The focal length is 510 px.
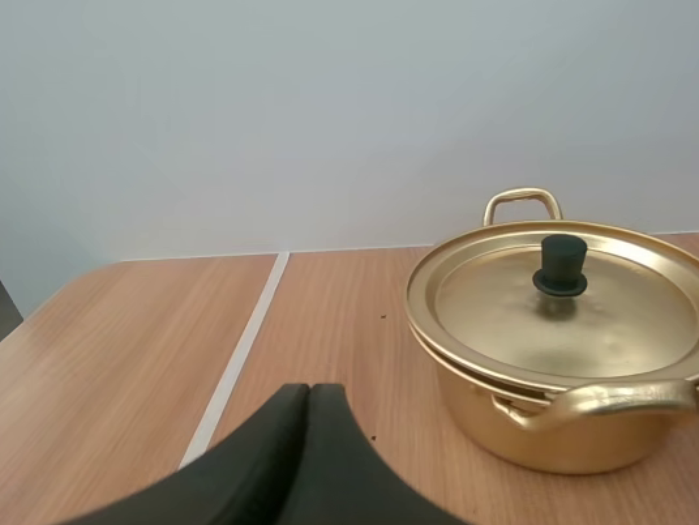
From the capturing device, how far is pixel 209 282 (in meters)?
0.480

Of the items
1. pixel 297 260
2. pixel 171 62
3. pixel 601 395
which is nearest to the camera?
pixel 601 395

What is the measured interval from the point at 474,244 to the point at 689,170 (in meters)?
0.244

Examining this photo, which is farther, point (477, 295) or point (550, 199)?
point (550, 199)

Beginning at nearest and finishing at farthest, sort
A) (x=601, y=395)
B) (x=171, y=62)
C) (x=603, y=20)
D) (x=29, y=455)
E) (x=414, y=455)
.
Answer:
(x=601, y=395), (x=414, y=455), (x=29, y=455), (x=603, y=20), (x=171, y=62)

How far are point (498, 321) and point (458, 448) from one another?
78 mm

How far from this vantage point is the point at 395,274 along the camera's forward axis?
453 millimetres

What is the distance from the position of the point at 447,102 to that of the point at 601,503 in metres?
0.316

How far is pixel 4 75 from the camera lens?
455mm

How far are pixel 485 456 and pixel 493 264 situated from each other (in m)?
0.112

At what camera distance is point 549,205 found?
1.143ft

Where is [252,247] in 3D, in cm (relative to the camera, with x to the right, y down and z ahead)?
(-9.8, -1.5, 51.7)

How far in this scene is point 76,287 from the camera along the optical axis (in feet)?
1.645

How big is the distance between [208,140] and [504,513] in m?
0.382

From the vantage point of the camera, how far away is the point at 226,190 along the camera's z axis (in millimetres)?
488

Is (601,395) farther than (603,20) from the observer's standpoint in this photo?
No

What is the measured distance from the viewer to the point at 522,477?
253 millimetres

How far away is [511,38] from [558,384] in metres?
0.299

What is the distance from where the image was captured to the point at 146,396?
1.132 ft

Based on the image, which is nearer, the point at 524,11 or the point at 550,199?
the point at 550,199

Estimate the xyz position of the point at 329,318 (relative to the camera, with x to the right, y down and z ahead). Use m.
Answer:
(-0.016, 0.044, 0.405)

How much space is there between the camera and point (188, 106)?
45.1 cm

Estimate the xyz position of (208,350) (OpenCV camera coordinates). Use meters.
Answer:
(-0.106, 0.067, 0.384)
